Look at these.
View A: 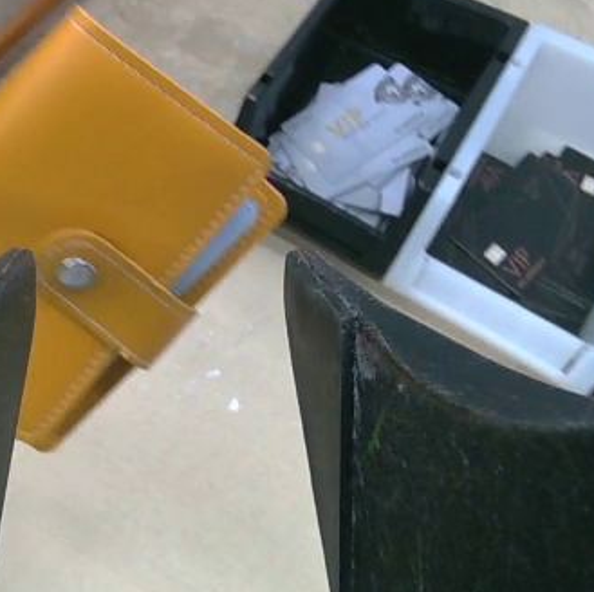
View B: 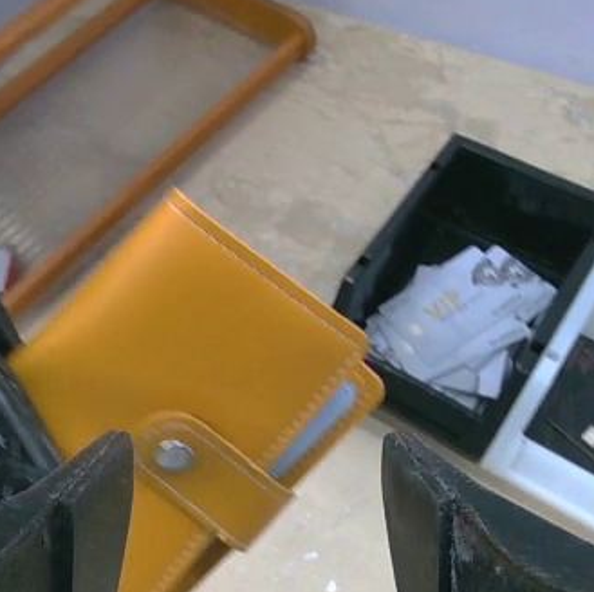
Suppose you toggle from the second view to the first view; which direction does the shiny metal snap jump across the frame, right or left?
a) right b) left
b
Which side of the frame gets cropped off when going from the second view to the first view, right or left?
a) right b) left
b
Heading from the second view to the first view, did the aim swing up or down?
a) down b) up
a
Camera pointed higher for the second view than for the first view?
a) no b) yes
b
